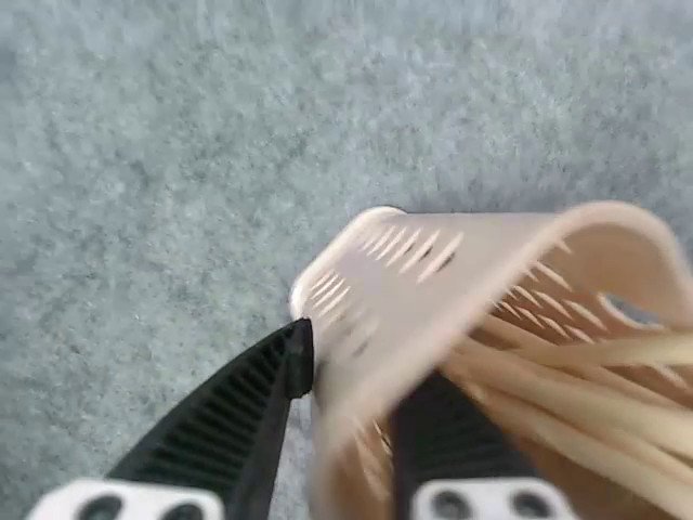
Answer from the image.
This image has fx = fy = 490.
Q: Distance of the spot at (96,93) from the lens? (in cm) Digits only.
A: 23.3
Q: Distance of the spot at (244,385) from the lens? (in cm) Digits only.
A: 10.4
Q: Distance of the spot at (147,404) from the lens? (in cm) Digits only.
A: 24.7
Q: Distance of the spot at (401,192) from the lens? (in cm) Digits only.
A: 24.4
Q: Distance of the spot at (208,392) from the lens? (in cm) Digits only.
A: 9.9
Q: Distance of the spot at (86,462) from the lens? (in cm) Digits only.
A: 24.7
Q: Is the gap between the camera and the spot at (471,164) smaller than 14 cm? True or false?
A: false
